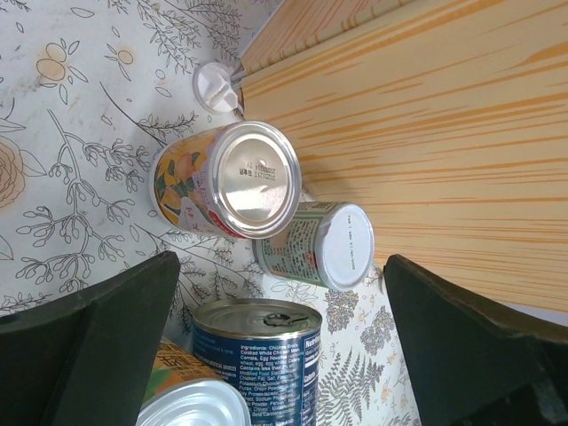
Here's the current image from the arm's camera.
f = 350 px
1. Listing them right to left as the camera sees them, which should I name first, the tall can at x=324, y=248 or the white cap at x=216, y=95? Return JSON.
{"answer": "the tall can"}
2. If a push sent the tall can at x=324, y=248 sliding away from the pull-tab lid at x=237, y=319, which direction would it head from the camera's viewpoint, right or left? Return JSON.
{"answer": "right"}
